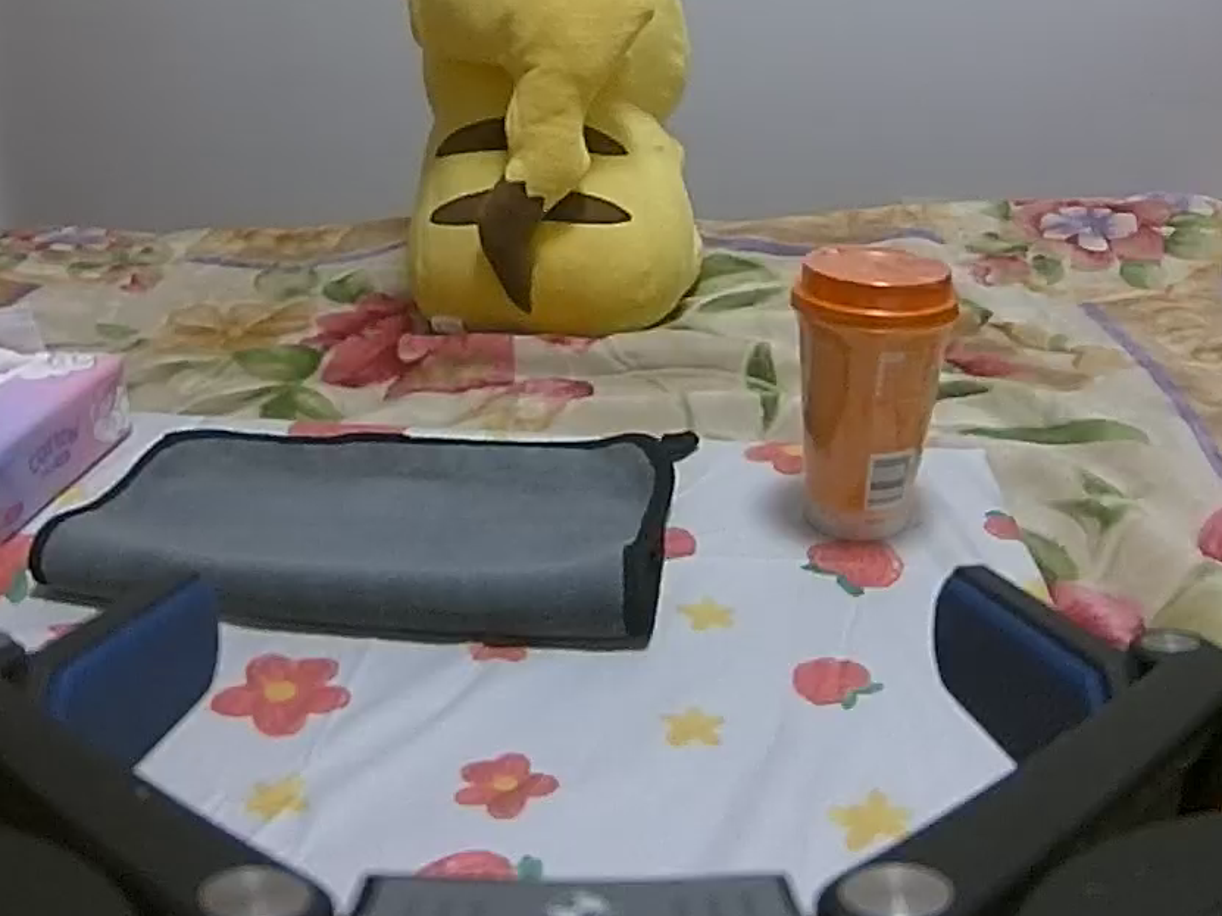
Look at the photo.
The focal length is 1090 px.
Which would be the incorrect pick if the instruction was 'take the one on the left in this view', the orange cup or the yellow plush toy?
the orange cup
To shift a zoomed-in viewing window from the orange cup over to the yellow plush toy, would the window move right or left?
left
